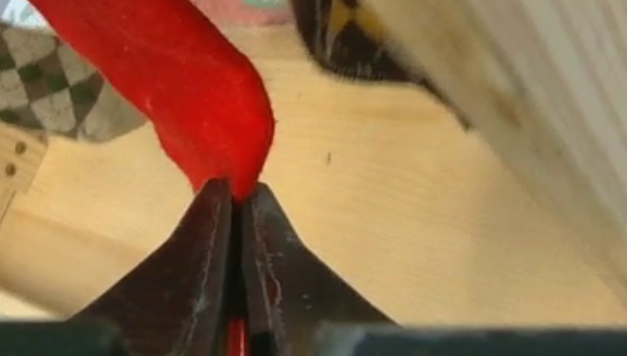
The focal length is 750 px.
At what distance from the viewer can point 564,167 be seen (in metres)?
0.151

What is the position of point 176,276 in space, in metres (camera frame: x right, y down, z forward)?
(-0.017, 0.012, 0.094)

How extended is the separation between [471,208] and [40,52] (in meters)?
0.244

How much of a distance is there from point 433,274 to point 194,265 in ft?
1.052

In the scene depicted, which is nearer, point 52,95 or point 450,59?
point 450,59

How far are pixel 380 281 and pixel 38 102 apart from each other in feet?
0.696

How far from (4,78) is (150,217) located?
0.598ft

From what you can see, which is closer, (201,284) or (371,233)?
(201,284)

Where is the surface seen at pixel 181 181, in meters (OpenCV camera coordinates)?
(-0.097, 0.002, 0.534)

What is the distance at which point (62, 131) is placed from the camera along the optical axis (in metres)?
0.410

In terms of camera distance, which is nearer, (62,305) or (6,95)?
(6,95)

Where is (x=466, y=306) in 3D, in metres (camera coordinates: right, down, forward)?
(0.076, 0.064, 0.391)

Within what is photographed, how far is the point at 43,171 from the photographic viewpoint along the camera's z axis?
2.066 ft

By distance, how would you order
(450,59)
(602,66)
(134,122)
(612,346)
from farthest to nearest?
(134,122) > (602,66) > (450,59) > (612,346)

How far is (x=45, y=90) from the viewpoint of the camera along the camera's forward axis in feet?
1.279

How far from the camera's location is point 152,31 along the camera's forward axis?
0.404 feet

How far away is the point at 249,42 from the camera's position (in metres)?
0.500

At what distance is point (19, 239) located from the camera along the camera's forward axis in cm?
61.0

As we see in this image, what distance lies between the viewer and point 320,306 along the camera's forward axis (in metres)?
0.086

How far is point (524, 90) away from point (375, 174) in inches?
12.73

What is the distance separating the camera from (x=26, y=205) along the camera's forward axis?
0.622m

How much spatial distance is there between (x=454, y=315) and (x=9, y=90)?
0.858 ft

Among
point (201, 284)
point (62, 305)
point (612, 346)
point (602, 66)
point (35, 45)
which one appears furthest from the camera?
point (62, 305)
